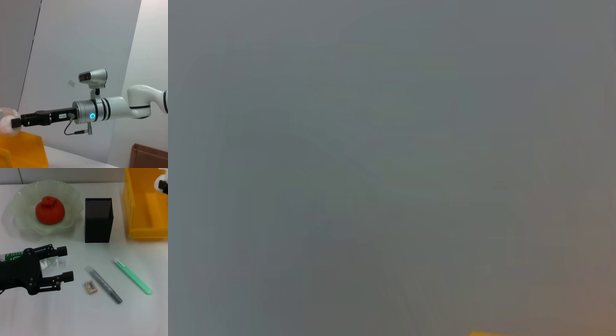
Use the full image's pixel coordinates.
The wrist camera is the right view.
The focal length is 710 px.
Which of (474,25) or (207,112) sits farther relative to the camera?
(207,112)

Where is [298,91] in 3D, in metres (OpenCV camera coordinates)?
(-0.059, -0.048, 0.449)

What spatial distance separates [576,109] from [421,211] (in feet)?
0.38

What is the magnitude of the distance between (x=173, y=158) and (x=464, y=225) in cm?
22.4

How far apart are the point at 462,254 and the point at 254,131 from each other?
6.29 inches

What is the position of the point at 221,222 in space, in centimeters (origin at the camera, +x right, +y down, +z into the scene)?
(-12.3, 3.9, 51.3)

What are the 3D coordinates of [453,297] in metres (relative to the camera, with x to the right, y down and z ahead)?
(0.038, 0.081, 0.446)

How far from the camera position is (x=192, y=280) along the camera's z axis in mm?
547

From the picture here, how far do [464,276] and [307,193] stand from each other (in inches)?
4.59

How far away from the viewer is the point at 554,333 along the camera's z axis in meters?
0.42

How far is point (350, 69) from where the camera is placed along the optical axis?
0.43 metres

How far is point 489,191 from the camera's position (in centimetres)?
41.3

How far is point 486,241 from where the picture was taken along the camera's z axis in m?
0.42

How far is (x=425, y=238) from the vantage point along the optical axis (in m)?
0.44

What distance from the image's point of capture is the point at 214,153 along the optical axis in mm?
496

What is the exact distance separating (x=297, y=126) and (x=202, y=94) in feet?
0.25

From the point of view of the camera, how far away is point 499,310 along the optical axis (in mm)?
434

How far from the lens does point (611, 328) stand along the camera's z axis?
405 mm

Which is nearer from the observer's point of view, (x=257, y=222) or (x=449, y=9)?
(x=449, y=9)

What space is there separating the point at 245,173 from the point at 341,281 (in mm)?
99

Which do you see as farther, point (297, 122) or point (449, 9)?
point (297, 122)
